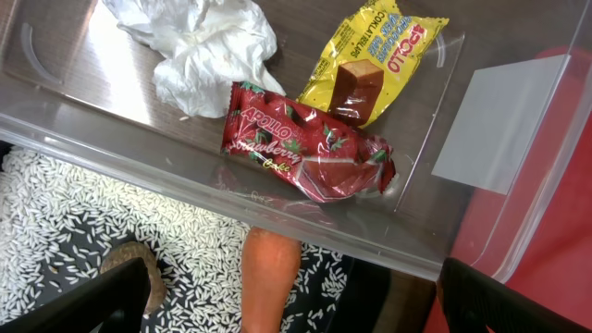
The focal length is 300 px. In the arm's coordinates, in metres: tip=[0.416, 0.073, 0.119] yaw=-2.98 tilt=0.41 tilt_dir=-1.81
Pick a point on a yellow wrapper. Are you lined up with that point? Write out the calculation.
Yellow wrapper: pixel (381, 41)
Where the gripper would land: (279, 236)
Gap right in the picture ≈ 0.069 m
Gap up in the picture ≈ 0.105 m
Picture right, in the arm's axes = (cos(yaw), sin(yaw)) = (cos(-2.98), sin(-2.98)) = (-0.987, -0.161)
Picture up, in the arm's axes = (-sin(yaw), cos(yaw)) = (0.161, -0.987)
Move = gap right × picture right + gap up × picture up = 0.069 × (-0.987, -0.161) + 0.105 × (0.161, -0.987) = (-0.051, -0.115) m
Target = tip + move = (0.416, 0.073) + (-0.051, -0.115) = (0.365, -0.042) m
Length of the move = √((-0.051)² + (-0.115)²) = 0.126 m
Lined up (within 0.02 m)? 0.126 ≥ 0.02, so no
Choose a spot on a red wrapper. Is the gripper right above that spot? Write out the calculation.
Red wrapper: pixel (329, 158)
Where the gripper would land: (279, 236)
Gap right in the picture ≈ 0.037 m
Gap up in the picture ≈ 0.032 m
Picture right, in the arm's axes = (cos(yaw), sin(yaw)) = (cos(-2.98), sin(-2.98)) = (-0.987, -0.161)
Picture up, in the arm's axes = (-sin(yaw), cos(yaw)) = (0.161, -0.987)
Move = gap right × picture right + gap up × picture up = 0.037 × (-0.987, -0.161) + 0.032 × (0.161, -0.987) = (-0.031, -0.038) m
Target = tip + move = (0.416, 0.073) + (-0.031, -0.038) = (0.385, 0.035) m
Length of the move = √((-0.031)² + (-0.038)²) = 0.049 m
Lined up (within 0.02 m)? 0.049 ≥ 0.02, so no
